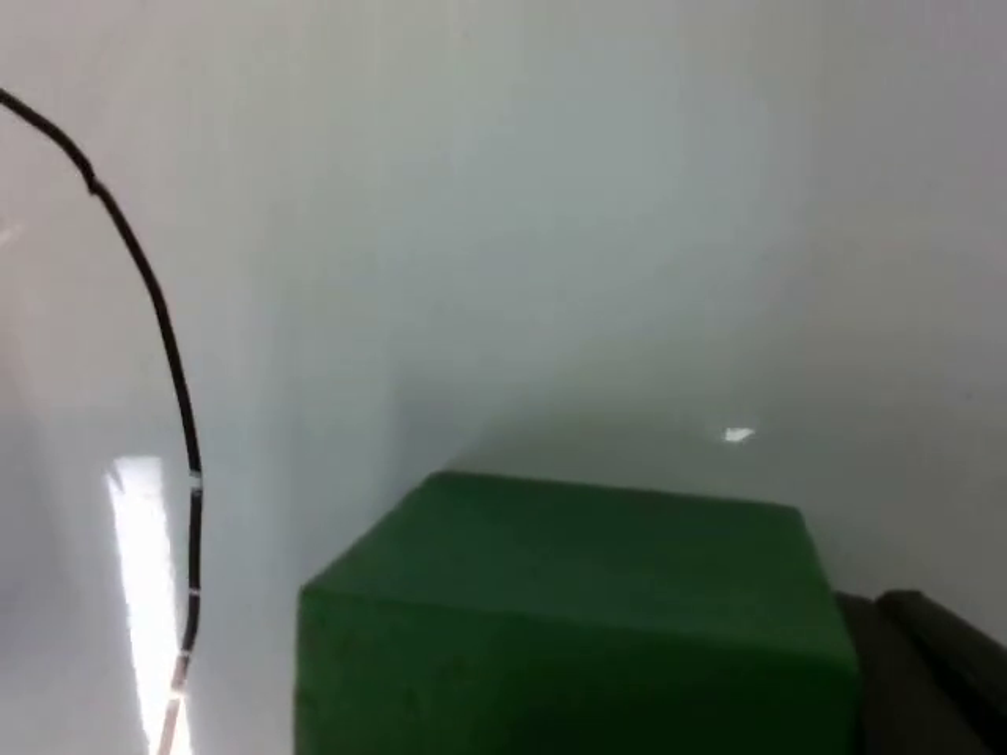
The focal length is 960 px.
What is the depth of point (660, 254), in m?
0.13
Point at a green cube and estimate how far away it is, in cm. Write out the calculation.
Pixel: (497, 640)
Endpoints: (299, 614), (837, 614)
Apparent span = 837 - 299 = 538 px
Actual span ≈ 5.2 cm
Distance = focal length * actual span / apparent span = 960 * 5.2 / 538 = 9.3 cm
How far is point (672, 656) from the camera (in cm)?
8.6
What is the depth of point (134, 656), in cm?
15.2
